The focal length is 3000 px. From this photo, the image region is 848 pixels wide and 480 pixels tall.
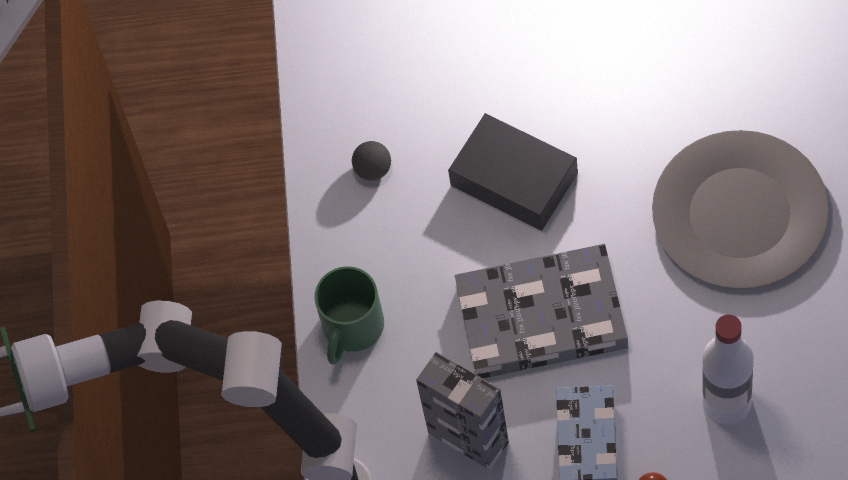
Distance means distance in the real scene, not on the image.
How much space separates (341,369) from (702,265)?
468 mm

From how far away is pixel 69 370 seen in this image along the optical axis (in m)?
3.455

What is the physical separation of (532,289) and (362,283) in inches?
8.31

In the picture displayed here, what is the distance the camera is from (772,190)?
378.1cm

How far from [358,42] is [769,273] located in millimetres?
630

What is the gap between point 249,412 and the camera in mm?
4482

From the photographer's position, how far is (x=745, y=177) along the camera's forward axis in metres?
3.792

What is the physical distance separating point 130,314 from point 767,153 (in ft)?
2.994

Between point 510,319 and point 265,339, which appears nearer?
point 265,339

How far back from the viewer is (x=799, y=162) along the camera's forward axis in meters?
3.782

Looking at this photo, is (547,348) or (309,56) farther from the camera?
(309,56)

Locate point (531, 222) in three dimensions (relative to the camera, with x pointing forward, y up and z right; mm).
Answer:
(3782, 22, 135)

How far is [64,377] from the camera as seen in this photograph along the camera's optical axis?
3.459 meters

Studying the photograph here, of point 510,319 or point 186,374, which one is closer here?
point 510,319

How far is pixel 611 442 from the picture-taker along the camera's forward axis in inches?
141.23

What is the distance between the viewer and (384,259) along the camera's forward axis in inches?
149.22

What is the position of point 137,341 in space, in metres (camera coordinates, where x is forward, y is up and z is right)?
(3.472, -0.117, -0.331)
